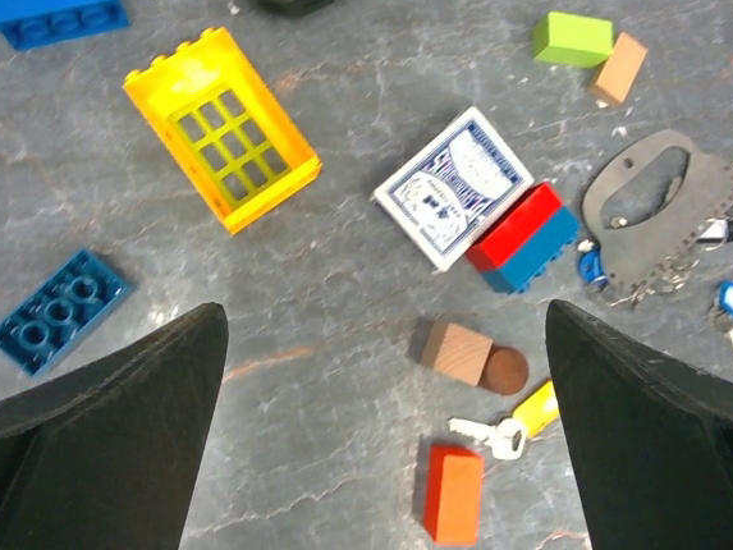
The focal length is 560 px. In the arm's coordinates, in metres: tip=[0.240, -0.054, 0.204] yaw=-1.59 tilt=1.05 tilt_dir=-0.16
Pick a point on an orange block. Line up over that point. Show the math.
Orange block: pixel (456, 466)
Where the gripper would land: (309, 323)
Offset right in the picture ≈ 0.085 m
Offset up in the picture ≈ -0.083 m
Picture right, in the arm's axes = (cos(yaw), sin(yaw)) = (cos(-1.59), sin(-1.59)) = (-0.019, -1.000)
Picture up, in the arm's axes = (-sin(yaw), cos(yaw)) = (1.000, -0.019)
Move = offset right · picture right + offset up · picture up = 0.085 · (-0.019, -1.000) + (-0.083) · (1.000, -0.019) = (-0.085, -0.083) m
New position = tip + move = (0.240, -0.054) + (-0.085, -0.083) = (0.155, -0.137) m
Length of the move = √((-0.085)² + (-0.083)²) = 0.119 m
Lined up before moving (within 0.02 m)? 0.119 ≥ 0.02, so no
